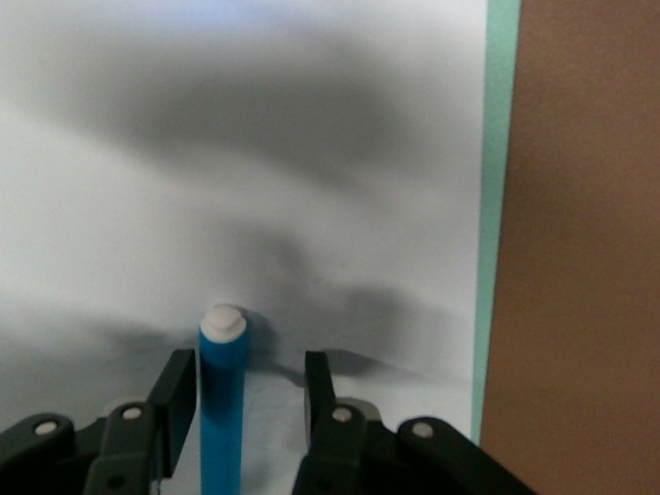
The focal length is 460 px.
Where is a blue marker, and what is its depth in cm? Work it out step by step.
Pixel: (222, 401)
Edges: (201, 399), (243, 399)
Apparent size = 243 - 201 = 42 px
True size ~ 1.5 cm
Depth = focal length * true size / apparent size = 460 * 1.5 / 42 = 16.4 cm
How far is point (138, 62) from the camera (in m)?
0.130
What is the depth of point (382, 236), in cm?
14.7
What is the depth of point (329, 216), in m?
0.145
